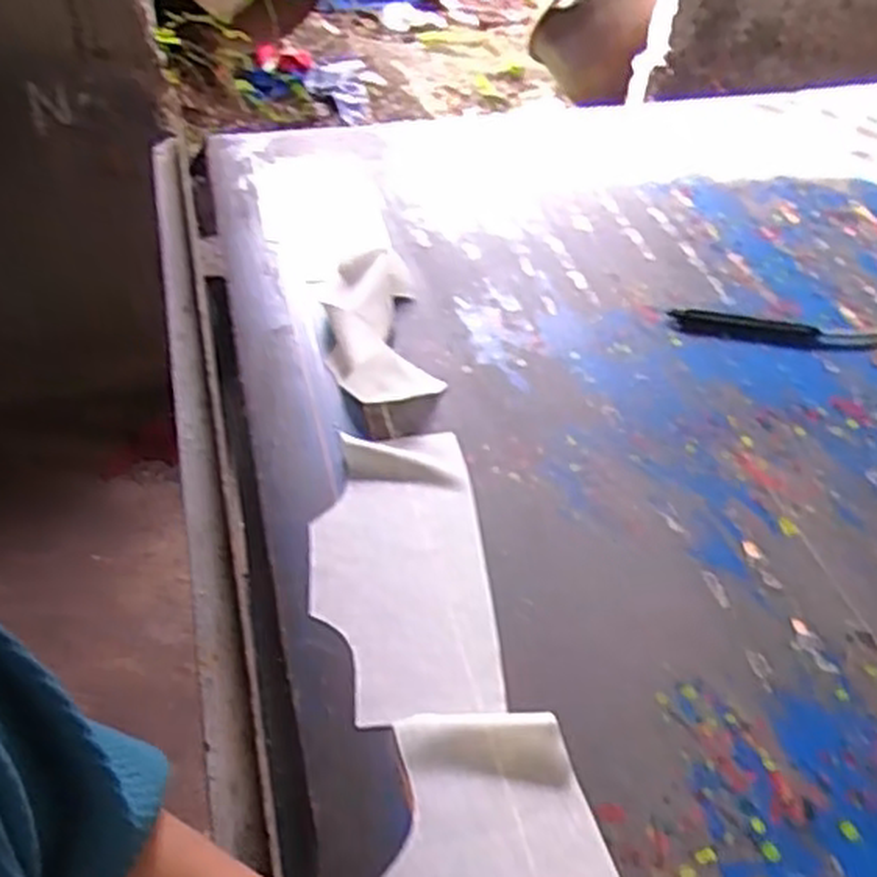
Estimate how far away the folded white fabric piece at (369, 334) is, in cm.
89.4
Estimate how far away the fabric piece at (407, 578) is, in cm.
70.8
